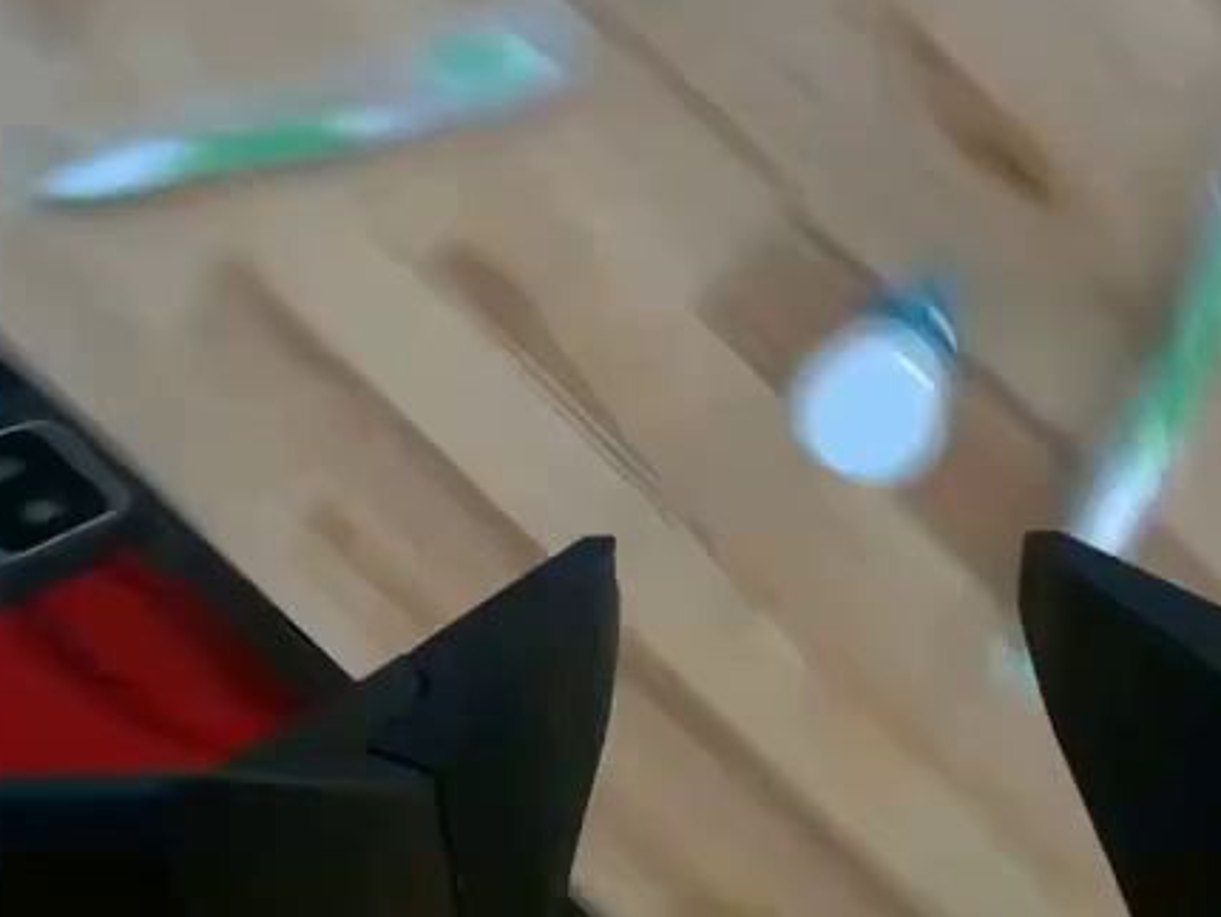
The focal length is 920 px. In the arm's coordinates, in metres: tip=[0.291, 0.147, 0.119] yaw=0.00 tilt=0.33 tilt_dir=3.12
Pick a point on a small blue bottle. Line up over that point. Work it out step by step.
Small blue bottle: at (878, 404)
Where the gripper would land: (895, 446)
Gap right in the image: about -0.003 m
Gap up in the image: about 0.006 m
Image right, in the arm's axes = (cos(yaw), sin(yaw)) = (cos(0.00), sin(0.00)) = (1.000, 0.000)
Image up, in the arm's axes = (-sin(yaw), cos(yaw)) = (0.000, 1.000)
Move = gap right * image right + gap up * image up = -0.003 * (1.000, 0.000) + 0.006 * (0.000, 1.000) = (-0.003, 0.006) m
Target = tip + move = (0.291, 0.147) + (-0.003, 0.006) = (0.288, 0.153) m
Length of the move = sqrt((-0.003)^2 + 0.006^2) = 0.007 m
Lined up before moving (within 0.02 m)? 0.007 < 0.02, so yes
